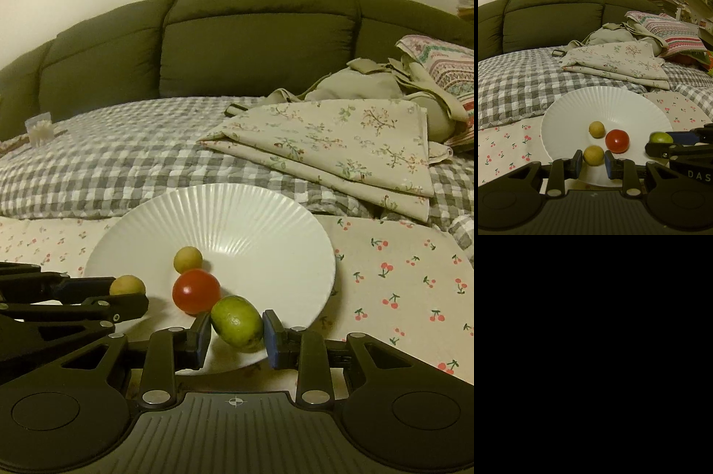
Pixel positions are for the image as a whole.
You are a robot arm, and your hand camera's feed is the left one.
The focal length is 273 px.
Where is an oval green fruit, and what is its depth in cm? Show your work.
Pixel: (237, 323)
Opposite edges: (223, 340), (256, 309)
Span in the image = sqrt((256 - 223)^2 + (340 - 309)^2) = 45 px
Actual span: about 2.3 cm
Distance from the camera = focal length * actual span / span in the image = 273 * 2.3 / 45 = 14.0 cm
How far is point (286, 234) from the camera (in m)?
0.249
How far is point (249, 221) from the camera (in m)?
0.273
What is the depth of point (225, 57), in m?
0.617
